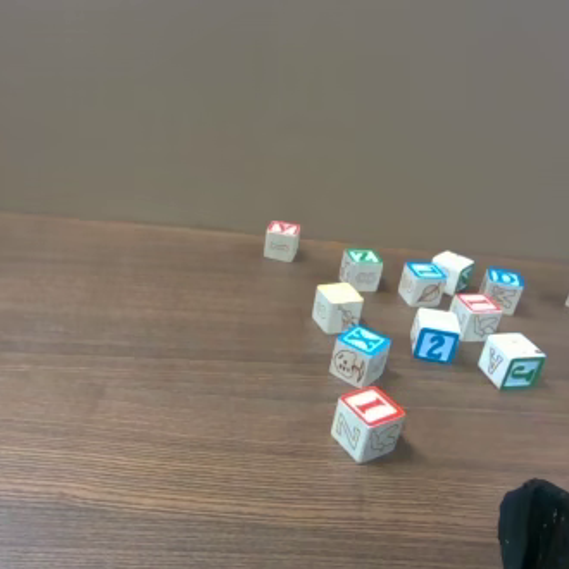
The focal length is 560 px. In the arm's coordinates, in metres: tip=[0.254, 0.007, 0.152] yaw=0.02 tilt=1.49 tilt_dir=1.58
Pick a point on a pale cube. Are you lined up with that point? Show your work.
Pale cube: pixel (369, 419)
Where the gripper would land, going straight down: below the image
Offset right in the image ≈ 0.087 m
Offset up in the image ≈ 0.184 m
Image right, in the arm's axes = (cos(yaw), sin(yaw)) = (cos(0.02), sin(0.02)) = (1.000, 0.020)
Image up, in the arm's axes = (-sin(yaw), cos(yaw)) = (-0.020, 1.000)
Move = offset right × image right + offset up × image up = 0.087 × (1.000, 0.020) + 0.184 × (-0.020, 1.000) = (0.083, 0.186) m
Target = tip + move = (0.254, 0.007) + (0.083, 0.186) = (0.337, 0.193) m
Length of the move = √(0.083² + 0.186²) = 0.204 m
Lined up (within 0.02 m)? 0.204 ≥ 0.02, so no
